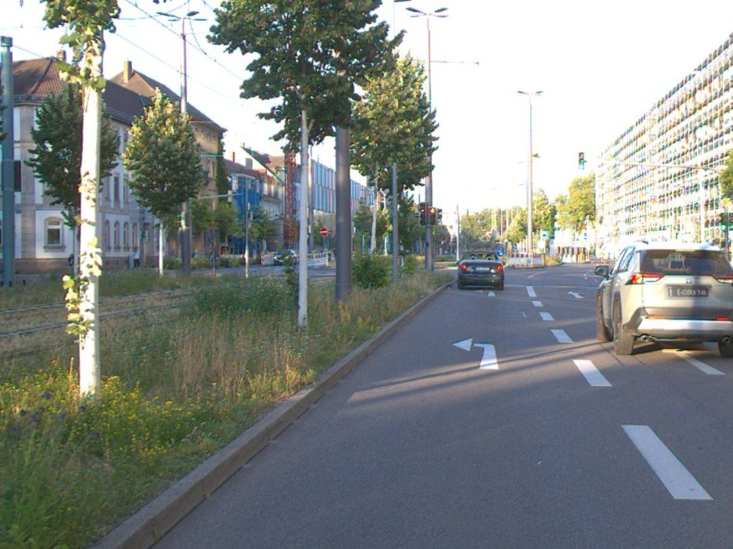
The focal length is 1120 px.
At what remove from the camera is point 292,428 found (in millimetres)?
9554

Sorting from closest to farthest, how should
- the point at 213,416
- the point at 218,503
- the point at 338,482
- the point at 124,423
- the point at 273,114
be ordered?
the point at 218,503 → the point at 338,482 → the point at 124,423 → the point at 213,416 → the point at 273,114

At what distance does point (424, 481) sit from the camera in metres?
7.45

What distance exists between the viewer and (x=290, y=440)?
908 centimetres

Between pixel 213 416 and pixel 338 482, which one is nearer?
pixel 338 482

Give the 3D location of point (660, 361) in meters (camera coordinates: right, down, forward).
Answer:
(4.13, 1.18, 15.53)

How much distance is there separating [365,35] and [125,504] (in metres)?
13.4

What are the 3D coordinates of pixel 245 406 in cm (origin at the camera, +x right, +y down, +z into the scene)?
(-101, 107, 976)

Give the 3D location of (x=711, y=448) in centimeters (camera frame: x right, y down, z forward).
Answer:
(273, 132, 870)

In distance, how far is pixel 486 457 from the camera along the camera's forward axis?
836cm

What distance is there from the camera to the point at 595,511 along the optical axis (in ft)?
21.7

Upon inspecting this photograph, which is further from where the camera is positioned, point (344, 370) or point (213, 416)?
point (344, 370)

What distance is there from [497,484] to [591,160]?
156ft

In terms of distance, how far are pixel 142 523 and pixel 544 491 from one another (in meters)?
2.58

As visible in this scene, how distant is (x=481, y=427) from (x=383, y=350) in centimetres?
722

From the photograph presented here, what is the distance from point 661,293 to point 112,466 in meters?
9.94

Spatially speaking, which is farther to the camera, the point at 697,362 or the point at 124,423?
the point at 697,362

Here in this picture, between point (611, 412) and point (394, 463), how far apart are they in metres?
3.32

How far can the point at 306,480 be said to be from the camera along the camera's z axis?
295 inches

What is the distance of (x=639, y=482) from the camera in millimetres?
7328

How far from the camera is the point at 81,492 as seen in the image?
5.87 meters

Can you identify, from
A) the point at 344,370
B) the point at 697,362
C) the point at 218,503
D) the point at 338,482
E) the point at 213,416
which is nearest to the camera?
the point at 218,503

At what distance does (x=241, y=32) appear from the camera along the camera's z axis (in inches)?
711
